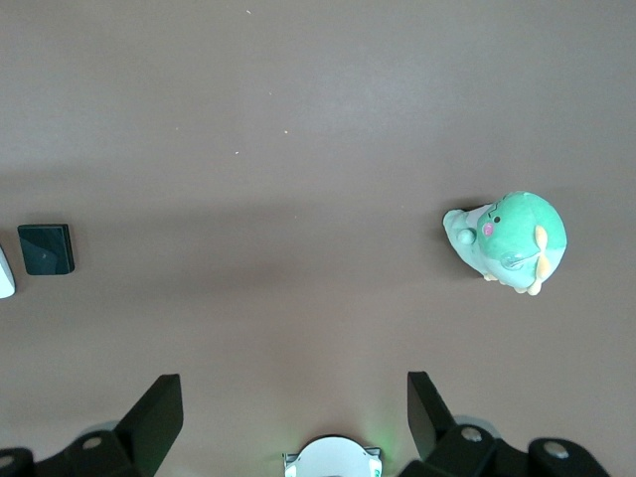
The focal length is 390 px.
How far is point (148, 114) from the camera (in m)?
0.58
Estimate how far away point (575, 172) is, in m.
0.61
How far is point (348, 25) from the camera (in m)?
0.56
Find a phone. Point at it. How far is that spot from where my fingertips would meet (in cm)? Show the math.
Where the fingertips would meet: pixel (294, 380), depth ≈ 16.4 cm
Phone: pixel (46, 248), depth ≈ 61.9 cm
Forward = object depth − fingertip depth = 61.9 − 16.4 = 45.5 cm
Right of the fingertips ≈ -43.5 cm
Down from the fingertips ≈ -4.5 cm
Straight-line distance = √(forward² + right² + down²) = √(45.5² + (-43.5)² + (-4.5)²) = 63.1 cm
